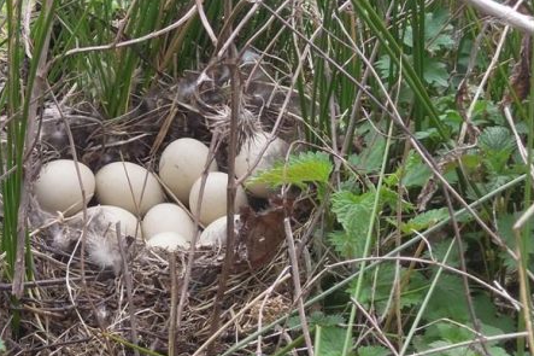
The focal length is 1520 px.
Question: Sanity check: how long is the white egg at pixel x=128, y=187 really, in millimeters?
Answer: approx. 66 mm

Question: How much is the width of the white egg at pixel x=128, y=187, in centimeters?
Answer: approx. 4.1 cm

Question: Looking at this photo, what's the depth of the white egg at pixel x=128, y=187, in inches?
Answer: approx. 53.8 in

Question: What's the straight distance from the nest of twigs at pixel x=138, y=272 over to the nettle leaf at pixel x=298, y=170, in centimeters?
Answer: approx. 20.6 cm

